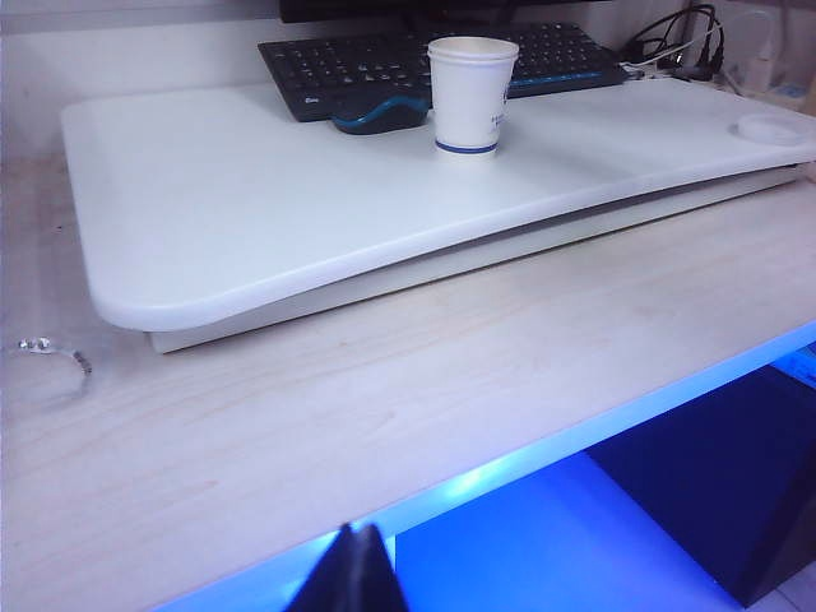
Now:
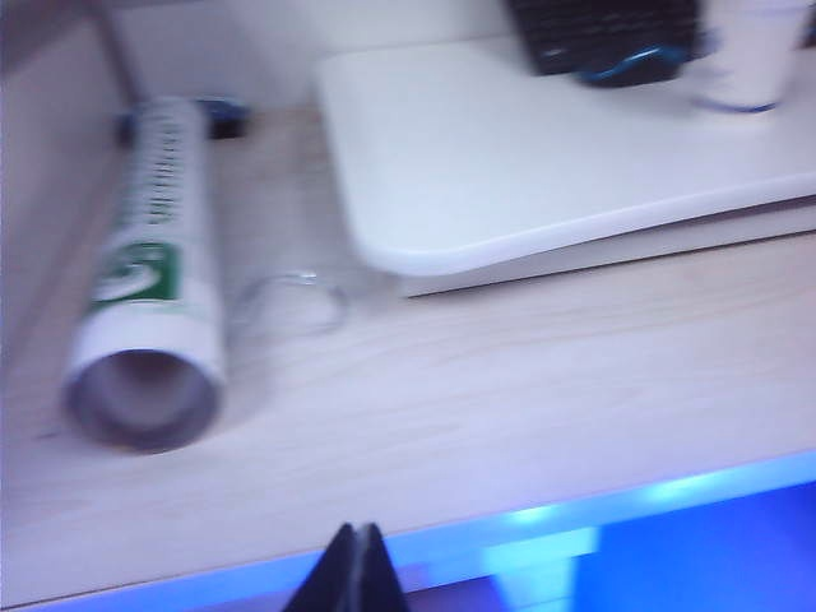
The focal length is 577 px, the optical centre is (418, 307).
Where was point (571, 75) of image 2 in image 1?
[328, 122]
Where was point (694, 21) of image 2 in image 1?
[430, 74]
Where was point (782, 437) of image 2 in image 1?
[513, 436]
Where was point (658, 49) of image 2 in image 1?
[402, 98]
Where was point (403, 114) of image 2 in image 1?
[154, 162]
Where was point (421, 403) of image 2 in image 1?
[177, 464]
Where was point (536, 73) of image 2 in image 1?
[294, 120]
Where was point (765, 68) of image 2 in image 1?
[483, 116]
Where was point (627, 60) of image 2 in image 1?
[378, 108]
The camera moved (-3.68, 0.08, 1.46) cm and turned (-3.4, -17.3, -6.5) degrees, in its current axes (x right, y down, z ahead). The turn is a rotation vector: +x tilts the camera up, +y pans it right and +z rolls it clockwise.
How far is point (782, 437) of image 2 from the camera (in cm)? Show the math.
In image 1: (513, 436)
Lens distortion: small
With the camera's turn undone = (513, 436) rotated by (3.4, 17.3, 6.5) degrees = (689, 432)
Shift in x = 689 - 782 = -93 px
Pixels from centre = 689 - 418 = 271 px
Depth = (focal length * move right - pixels from centre * move ahead) / shift = (577 * (-3.68) - 271 * 1.46) / (-93) = (-2123.36 - 395.66) / (-93) = -2519.02 / (-93) = 27.1 cm
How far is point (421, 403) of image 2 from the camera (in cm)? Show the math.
In image 1: (177, 464)
Lens distortion: small
With the camera's turn undone = (177, 464) rotated by (3.4, 17.3, 6.5) degrees = (353, 401)
Shift in x = 353 - 421 = -68 px
Pixels from centre = 353 - 418 = -65 px
Depth = (focal length * move right - pixels from centre * move ahead) / shift = (577 * (-3.68) - (-65) * 1.46) / (-68) = (-2123.36 - (-94.9)) / (-68) = -2028.46 / (-68) = 29.8 cm
